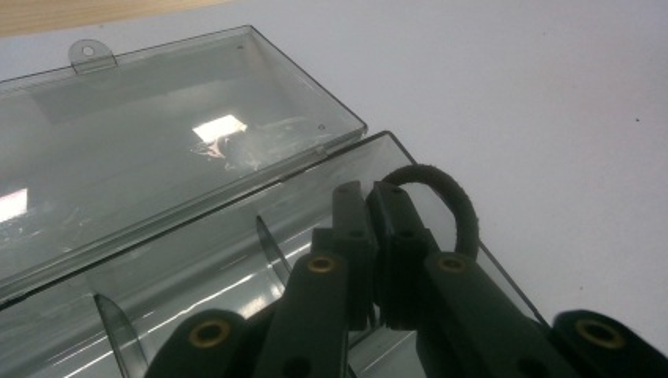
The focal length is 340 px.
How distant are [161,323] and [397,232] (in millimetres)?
104

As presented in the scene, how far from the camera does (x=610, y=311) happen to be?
17.1 centimetres

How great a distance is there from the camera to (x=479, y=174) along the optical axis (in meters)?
0.197

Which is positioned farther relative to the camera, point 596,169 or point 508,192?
point 596,169

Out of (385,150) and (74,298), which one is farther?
(385,150)

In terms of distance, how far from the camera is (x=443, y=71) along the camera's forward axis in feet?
0.771

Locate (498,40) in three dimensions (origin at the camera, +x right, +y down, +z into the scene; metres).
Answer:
(0.131, -0.117, 0.267)

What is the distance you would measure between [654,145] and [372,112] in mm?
208

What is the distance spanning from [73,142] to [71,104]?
2.4 cm

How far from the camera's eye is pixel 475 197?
189 mm

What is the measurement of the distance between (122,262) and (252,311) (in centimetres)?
5.3

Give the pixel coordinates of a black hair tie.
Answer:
(460, 207)

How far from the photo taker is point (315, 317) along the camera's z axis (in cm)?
5.8

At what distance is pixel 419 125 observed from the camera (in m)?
0.207

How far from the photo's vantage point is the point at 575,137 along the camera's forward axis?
0.751 feet

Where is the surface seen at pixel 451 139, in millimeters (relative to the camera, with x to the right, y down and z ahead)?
(72, -30, 206)

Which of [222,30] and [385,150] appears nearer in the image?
[385,150]

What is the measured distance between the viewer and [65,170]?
5.98 inches
